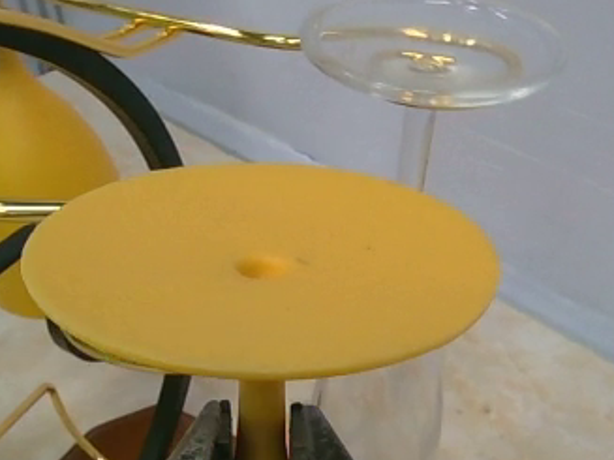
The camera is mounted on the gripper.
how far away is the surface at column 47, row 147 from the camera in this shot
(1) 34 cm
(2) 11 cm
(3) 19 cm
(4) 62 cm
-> 1
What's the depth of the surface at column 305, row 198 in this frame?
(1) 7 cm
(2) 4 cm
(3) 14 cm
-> 3
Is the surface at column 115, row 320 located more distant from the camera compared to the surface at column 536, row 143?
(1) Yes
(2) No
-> 2
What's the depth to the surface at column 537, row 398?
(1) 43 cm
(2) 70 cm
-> 1
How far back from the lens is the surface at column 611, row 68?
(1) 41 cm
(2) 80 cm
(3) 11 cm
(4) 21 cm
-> 1
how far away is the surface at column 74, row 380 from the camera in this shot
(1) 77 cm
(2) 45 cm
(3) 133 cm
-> 2
